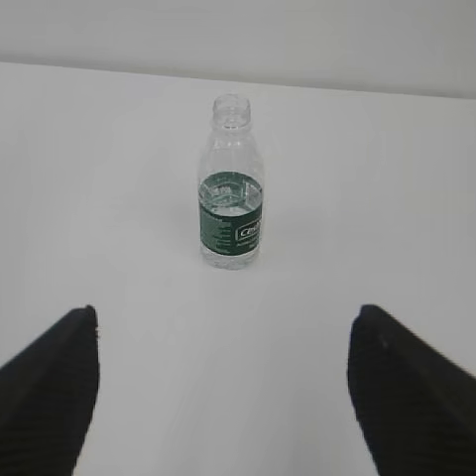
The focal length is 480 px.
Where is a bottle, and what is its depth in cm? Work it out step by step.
Location: (232, 166)
Edge pixels: (198, 181), (263, 181)
Span in the image = 263 - 198 = 65 px
Actual span: about 5.5 cm
Distance from the camera = focal length * actual span / span in the image = 480 * 5.5 / 65 = 40.6 cm
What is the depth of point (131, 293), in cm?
45.6
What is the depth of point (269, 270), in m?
0.47
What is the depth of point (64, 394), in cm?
9.3
